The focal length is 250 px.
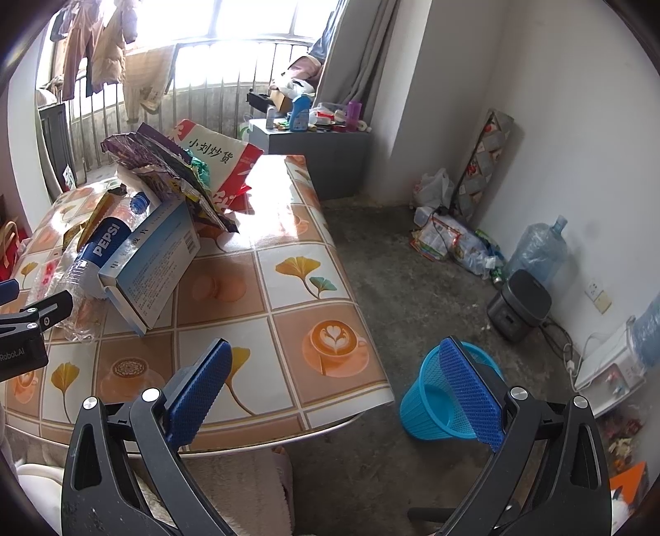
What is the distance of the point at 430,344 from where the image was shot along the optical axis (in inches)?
32.50

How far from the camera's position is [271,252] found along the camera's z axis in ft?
1.01

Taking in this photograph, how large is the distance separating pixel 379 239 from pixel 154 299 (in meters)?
1.10

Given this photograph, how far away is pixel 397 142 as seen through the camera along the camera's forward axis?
1207 mm

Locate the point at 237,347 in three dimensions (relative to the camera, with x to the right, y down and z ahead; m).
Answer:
(-0.090, 0.069, 0.210)

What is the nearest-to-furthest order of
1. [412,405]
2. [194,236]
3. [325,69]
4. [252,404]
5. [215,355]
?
1. [215,355]
2. [252,404]
3. [194,236]
4. [412,405]
5. [325,69]

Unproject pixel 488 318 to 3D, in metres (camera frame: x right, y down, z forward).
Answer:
(0.665, 0.206, 0.957)

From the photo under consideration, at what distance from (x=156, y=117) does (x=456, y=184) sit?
2.54 metres

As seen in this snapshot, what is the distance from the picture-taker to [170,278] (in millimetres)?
234

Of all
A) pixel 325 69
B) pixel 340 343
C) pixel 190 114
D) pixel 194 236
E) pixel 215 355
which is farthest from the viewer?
pixel 190 114

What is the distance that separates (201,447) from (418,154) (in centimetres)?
152.7

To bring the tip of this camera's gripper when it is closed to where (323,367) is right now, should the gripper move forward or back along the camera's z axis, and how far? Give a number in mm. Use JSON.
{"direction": "forward", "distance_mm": 82}

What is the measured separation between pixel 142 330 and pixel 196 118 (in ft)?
7.89

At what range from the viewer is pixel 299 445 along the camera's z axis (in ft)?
1.74

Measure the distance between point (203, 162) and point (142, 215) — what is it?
14.7cm

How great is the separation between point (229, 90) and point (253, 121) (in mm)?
1125

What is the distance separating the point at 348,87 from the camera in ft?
4.07

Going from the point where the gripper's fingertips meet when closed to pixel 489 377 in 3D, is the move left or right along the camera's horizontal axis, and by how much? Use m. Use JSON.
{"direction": "right", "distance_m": 0.054}

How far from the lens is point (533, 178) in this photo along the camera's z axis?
102.5 cm

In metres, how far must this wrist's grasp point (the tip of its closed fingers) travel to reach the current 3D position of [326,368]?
0.10

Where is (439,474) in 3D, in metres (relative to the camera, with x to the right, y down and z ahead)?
(0.289, 0.572, 0.495)

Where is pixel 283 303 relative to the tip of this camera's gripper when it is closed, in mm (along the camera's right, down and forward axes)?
(-56, -3, 126)

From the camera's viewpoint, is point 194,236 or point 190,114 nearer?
point 194,236

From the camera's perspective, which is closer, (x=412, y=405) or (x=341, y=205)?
(x=412, y=405)

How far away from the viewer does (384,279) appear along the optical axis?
1024mm

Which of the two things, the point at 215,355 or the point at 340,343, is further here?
the point at 340,343

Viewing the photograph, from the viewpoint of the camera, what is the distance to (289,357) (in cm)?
21.2
